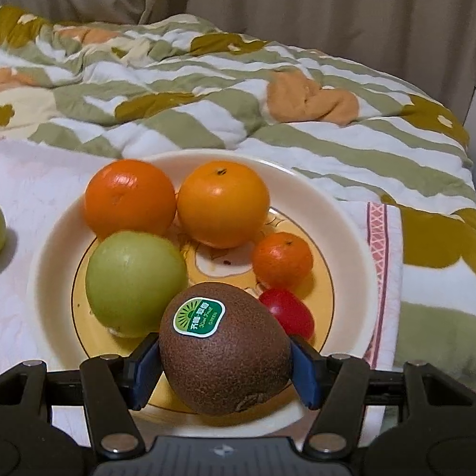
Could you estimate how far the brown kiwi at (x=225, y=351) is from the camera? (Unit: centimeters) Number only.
11.4
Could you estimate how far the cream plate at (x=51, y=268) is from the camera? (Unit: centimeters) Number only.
19.6
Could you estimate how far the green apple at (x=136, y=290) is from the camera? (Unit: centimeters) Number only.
16.6
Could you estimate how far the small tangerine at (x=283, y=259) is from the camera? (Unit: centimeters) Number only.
19.9
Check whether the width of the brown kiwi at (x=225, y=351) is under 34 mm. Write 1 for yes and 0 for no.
0
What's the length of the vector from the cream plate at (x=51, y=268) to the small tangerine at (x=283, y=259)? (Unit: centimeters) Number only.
13.7
